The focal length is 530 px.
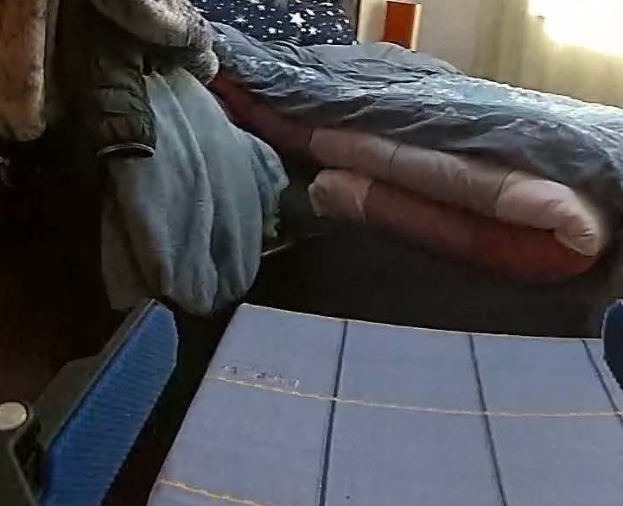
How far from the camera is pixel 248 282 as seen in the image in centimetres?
88.7

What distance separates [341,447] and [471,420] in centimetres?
14.4

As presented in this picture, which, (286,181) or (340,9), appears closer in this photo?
(286,181)

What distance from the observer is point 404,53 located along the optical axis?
2.523m

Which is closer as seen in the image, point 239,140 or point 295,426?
point 295,426

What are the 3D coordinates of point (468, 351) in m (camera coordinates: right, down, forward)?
(0.194, 0.130, 0.648)

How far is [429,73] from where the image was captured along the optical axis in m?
2.313

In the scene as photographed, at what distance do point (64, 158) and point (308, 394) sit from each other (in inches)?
18.70

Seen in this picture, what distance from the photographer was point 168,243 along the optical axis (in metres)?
0.745

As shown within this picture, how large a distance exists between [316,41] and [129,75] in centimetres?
178.4

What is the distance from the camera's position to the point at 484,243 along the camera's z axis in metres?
0.807

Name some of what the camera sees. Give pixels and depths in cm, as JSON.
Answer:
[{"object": "bed", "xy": [472, 143], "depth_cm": 81.6}, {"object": "blue checked cloth", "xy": [409, 483], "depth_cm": 46.1}]

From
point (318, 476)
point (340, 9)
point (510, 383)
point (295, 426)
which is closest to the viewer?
point (318, 476)

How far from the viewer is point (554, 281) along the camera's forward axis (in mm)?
752

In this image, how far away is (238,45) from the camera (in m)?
1.245

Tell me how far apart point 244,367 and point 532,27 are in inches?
123.72

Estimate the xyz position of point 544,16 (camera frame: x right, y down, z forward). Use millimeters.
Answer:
(1444, -1450, 2842)

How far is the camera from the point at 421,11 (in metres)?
3.370
